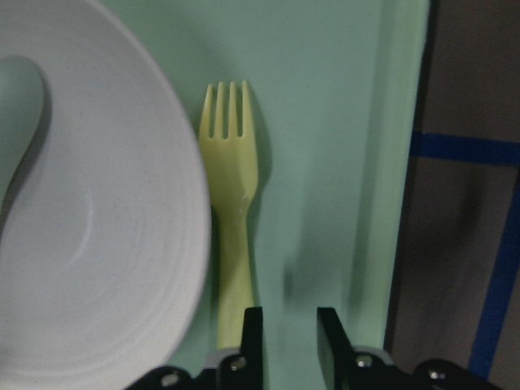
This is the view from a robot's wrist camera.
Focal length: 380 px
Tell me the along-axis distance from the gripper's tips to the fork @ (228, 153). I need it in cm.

1.5 centimetres

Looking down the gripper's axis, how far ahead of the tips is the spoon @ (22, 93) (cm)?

1.7 centimetres

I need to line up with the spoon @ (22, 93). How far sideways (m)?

0.119 metres left

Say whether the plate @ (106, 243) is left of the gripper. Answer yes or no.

yes

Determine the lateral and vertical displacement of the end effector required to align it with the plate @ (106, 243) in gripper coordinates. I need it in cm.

8.7 centimetres left, 3.3 centimetres up

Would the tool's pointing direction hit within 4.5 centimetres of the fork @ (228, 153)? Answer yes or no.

no

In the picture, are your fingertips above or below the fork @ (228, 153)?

below

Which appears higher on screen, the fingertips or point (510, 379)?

the fingertips

